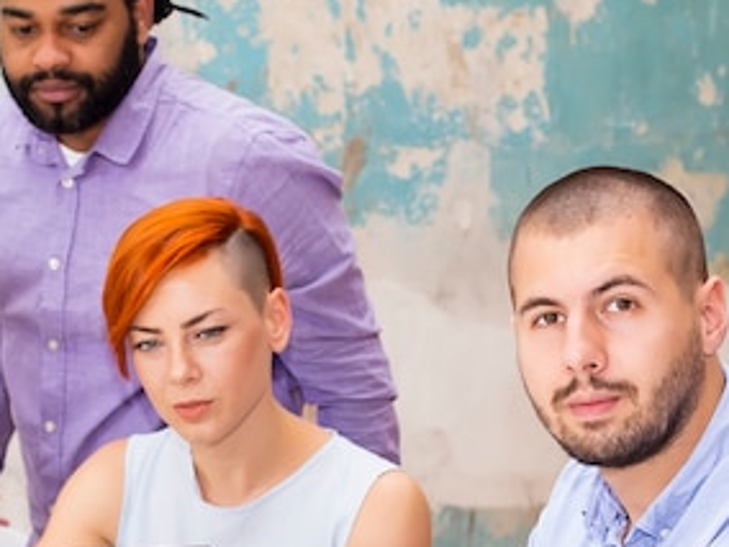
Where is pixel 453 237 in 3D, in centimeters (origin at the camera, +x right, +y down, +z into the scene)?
(20, -8, 444)

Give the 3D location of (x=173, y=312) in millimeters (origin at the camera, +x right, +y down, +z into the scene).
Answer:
(-229, 46, 2300)

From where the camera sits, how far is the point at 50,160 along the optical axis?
9.66ft

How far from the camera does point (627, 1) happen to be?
462 cm

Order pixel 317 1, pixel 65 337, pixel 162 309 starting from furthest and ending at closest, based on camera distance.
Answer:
pixel 317 1, pixel 65 337, pixel 162 309

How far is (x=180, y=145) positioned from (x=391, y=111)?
1.55m

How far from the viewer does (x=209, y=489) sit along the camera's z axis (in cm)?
239

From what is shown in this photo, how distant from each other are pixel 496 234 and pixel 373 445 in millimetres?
1605

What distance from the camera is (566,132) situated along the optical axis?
4570 mm

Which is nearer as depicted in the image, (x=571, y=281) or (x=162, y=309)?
(x=571, y=281)

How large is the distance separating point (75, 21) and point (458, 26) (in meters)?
1.74

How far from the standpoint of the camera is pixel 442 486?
4.50 metres

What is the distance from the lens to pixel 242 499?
237cm

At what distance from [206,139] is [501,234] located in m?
1.73

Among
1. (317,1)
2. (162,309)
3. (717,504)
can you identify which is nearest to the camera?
(717,504)

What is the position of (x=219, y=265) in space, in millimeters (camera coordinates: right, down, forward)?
(-176, -9, 2337)

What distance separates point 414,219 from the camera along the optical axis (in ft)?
14.4

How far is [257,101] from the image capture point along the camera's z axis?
4238 millimetres

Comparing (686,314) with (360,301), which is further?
(360,301)

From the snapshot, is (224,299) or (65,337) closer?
(224,299)

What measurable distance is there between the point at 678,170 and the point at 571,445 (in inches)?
119

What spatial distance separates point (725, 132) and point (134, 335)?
270 centimetres

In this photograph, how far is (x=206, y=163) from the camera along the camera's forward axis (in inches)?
112
